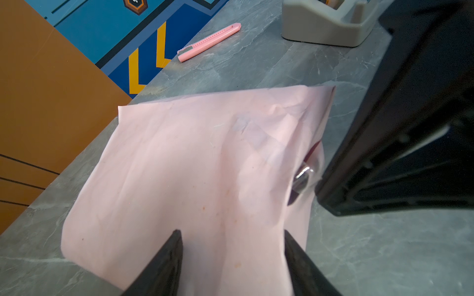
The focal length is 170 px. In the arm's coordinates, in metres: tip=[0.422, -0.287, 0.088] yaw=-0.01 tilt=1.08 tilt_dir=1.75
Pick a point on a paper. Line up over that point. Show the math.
Paper: at (201, 158)
Going straight down, the gripper lands at: (229, 241)
Error right in the image ≈ -0.021 m
Error up in the image ≈ 0.051 m
Image right, in the arm's axes = (cos(yaw), sin(yaw)) = (cos(-0.01), sin(-0.01)) = (1.000, -0.010)
Image up, in the arm's axes = (-sin(yaw), cos(yaw)) = (0.010, 1.000)
Move = error right × image right + error up × image up = -0.021 × (1.000, -0.010) + 0.051 × (0.010, 1.000) = (-0.020, 0.051) m
Target = tip + move = (0.422, -0.287) + (-0.020, 0.051) = (0.402, -0.236) m
Length of the move = √((-0.020)² + 0.051²) = 0.055 m
Lined up already (within 0.02 m)? 0.055 ≥ 0.02, so no
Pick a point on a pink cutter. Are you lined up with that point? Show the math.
Pink cutter: at (193, 49)
Going straight down, the gripper lands at: (229, 241)
Error right in the image ≈ -0.096 m
Error up in the image ≈ 0.332 m
Image right, in the arm's axes = (cos(yaw), sin(yaw)) = (cos(-0.01), sin(-0.01)) = (1.000, -0.010)
Image up, in the arm's axes = (-sin(yaw), cos(yaw)) = (0.010, 1.000)
Move = error right × image right + error up × image up = -0.096 × (1.000, -0.010) + 0.332 × (0.010, 1.000) = (-0.093, 0.333) m
Target = tip + move = (0.422, -0.287) + (-0.093, 0.333) = (0.329, 0.046) m
Length of the move = √((-0.093)² + 0.333²) = 0.346 m
Lined up (within 0.02 m)? 0.346 ≥ 0.02, so no
